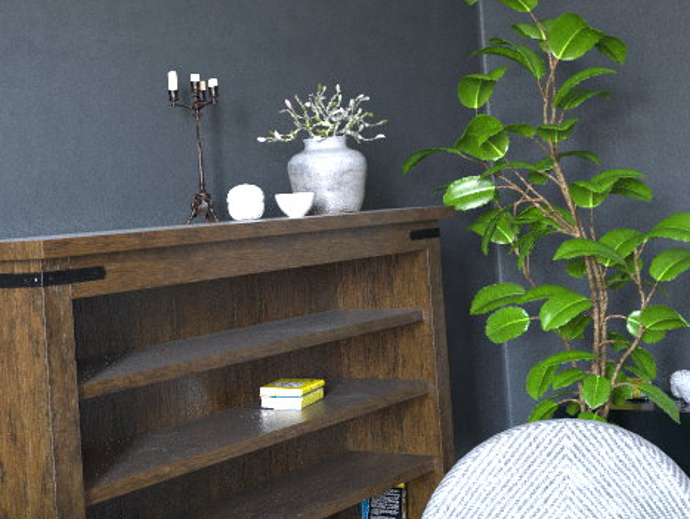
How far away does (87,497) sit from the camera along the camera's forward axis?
9.40 feet

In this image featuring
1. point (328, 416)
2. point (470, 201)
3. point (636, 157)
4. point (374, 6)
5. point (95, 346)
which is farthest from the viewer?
point (636, 157)

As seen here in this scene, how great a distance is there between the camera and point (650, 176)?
5.33m

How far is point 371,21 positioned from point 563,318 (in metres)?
1.38

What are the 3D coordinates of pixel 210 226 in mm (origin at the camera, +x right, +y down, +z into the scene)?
(-325, -78, 3152)

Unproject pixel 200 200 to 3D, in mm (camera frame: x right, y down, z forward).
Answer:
(-409, -166, 3681)

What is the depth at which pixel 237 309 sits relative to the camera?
3.97 m

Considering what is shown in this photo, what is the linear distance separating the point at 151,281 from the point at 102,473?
460 millimetres

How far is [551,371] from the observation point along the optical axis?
4620 millimetres

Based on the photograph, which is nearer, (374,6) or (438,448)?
(438,448)

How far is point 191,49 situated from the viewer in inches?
153

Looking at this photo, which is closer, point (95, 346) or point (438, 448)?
point (95, 346)

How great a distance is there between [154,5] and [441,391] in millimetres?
1527

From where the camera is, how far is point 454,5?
5.44m

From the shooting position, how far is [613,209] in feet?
17.8

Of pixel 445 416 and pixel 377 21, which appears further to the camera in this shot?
pixel 377 21

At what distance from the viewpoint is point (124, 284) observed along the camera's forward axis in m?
2.94

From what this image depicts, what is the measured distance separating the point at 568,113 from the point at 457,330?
39.8 inches

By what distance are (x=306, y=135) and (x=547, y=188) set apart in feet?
4.88

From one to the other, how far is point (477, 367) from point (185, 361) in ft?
8.17

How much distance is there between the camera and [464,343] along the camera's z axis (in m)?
5.39

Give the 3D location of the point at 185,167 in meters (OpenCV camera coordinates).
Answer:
(-0.47, -0.27, 3.84)

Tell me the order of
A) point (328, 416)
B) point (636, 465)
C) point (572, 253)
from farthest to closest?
point (572, 253) > point (328, 416) > point (636, 465)
